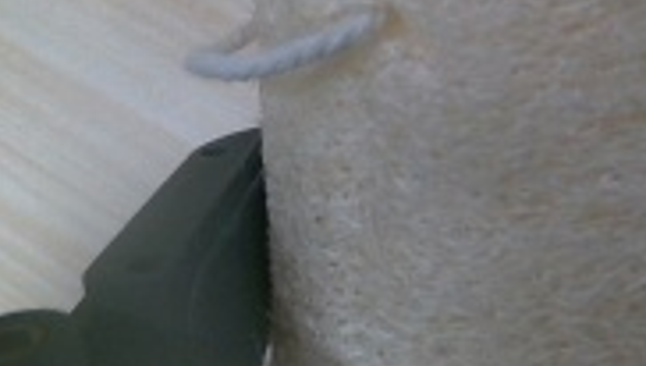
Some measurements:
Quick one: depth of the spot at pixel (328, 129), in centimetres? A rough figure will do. 8 cm
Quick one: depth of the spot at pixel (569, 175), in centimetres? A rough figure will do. 7 cm
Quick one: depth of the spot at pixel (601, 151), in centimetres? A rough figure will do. 7 cm
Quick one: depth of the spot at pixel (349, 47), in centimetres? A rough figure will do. 7 cm
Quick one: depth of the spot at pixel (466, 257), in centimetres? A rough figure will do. 7 cm
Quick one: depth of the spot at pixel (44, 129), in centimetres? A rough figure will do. 17 cm
